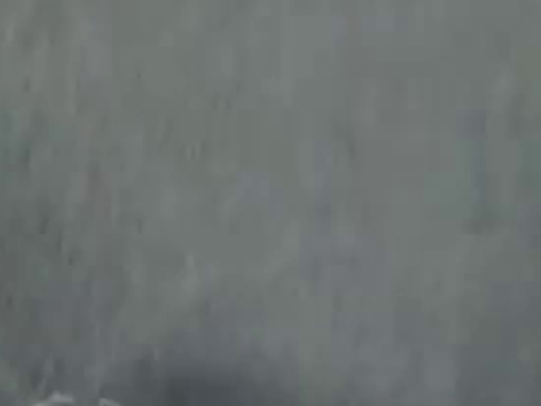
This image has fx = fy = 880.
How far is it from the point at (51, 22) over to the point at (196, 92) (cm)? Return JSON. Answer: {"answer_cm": 3.1}
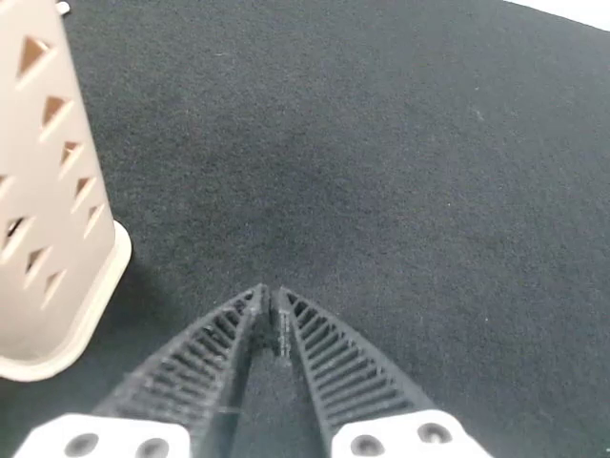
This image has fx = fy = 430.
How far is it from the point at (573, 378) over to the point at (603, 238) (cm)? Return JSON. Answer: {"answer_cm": 10.4}
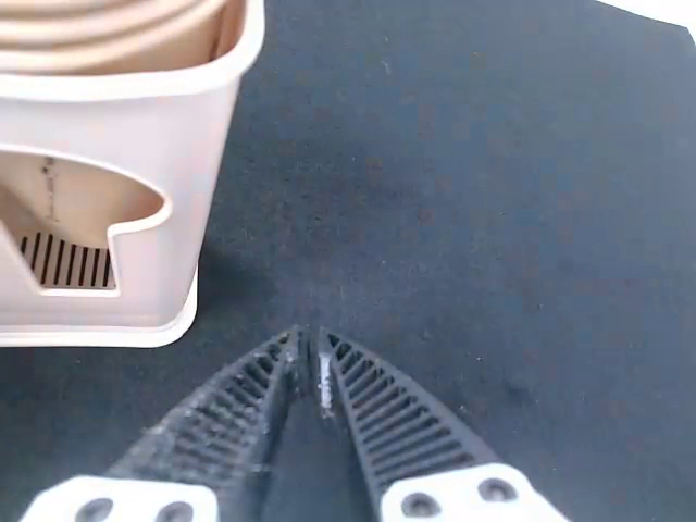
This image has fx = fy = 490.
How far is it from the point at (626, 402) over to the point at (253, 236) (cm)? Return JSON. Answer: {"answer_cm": 24.4}
